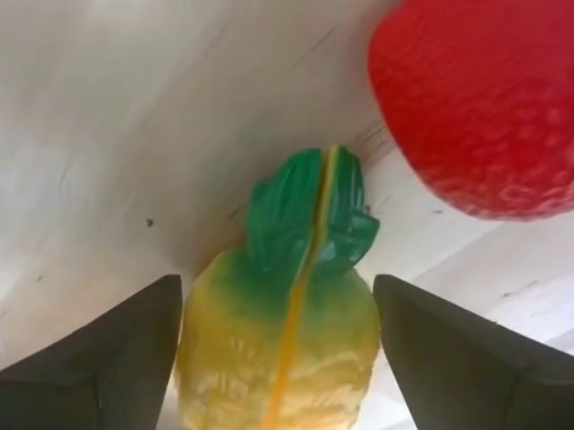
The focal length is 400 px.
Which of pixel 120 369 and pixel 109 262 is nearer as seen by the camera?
pixel 120 369

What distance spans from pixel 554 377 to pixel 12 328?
143mm

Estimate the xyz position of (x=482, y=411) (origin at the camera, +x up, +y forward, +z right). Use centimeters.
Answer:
(-3.3, 6.9, 3.3)

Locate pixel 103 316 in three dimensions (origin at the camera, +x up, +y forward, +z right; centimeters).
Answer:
(-2.0, 7.4, -3.6)

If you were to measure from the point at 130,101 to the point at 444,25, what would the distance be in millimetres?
58

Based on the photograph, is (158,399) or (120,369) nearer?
(120,369)

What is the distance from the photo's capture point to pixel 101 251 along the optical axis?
0.105 m

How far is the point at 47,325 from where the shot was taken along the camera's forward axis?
0.404 ft

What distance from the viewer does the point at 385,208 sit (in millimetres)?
109

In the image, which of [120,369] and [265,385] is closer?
[120,369]

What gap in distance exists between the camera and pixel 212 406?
93 mm

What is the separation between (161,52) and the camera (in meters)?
0.074

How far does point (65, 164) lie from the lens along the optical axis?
8.6cm

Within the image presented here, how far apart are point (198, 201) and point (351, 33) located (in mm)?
51

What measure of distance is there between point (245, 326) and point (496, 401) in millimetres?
48

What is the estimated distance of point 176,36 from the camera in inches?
2.86

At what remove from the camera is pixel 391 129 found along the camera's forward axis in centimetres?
7.3

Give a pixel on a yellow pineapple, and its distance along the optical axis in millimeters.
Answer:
(277, 317), 88 millimeters
